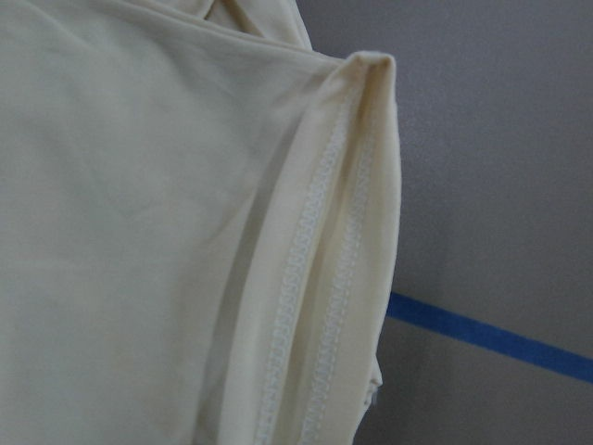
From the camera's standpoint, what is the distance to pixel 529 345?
0.588 feet

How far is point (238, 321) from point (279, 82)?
0.318 ft

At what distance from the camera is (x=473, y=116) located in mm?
197

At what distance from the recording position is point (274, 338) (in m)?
0.155

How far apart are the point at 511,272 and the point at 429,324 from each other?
0.044 metres

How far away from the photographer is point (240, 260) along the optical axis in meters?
0.163

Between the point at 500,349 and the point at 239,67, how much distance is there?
158 millimetres

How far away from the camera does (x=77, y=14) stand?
0.170 m

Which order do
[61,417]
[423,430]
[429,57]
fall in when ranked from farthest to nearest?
[429,57], [423,430], [61,417]

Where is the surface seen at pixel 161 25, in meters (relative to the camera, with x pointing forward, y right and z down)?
(0.177, -0.056, -0.081)

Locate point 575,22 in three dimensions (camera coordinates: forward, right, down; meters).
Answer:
(0.216, 0.141, -0.101)

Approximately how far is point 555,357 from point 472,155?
93 millimetres

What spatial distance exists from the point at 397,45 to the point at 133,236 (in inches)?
5.62

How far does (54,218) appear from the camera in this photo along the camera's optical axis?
0.157 metres

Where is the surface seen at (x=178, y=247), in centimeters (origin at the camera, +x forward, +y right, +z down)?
(16.1, -4.5, 1.0)

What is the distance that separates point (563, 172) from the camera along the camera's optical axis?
19.7 centimetres

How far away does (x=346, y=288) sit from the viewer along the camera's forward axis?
0.518 feet

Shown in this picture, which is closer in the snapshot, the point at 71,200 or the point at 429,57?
the point at 71,200

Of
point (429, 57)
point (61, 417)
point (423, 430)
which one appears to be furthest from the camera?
point (429, 57)

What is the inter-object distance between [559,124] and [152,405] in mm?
213

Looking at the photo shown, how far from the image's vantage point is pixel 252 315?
0.156 m

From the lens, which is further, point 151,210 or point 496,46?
point 496,46

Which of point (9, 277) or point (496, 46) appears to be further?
point (496, 46)
